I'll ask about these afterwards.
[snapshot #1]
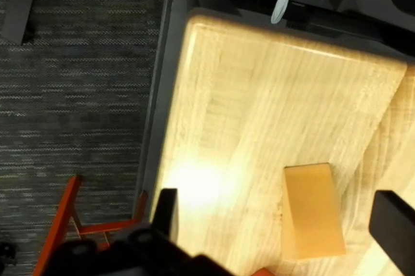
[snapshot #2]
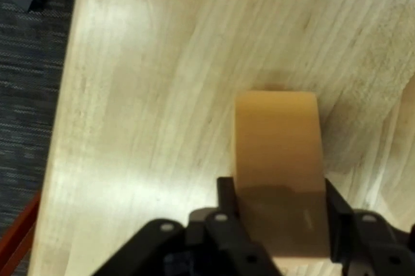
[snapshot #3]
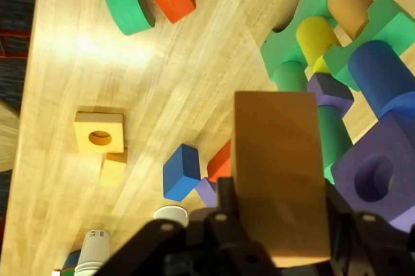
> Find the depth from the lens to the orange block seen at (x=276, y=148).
6.1in
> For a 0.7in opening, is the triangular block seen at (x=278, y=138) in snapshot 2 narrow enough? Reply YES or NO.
NO
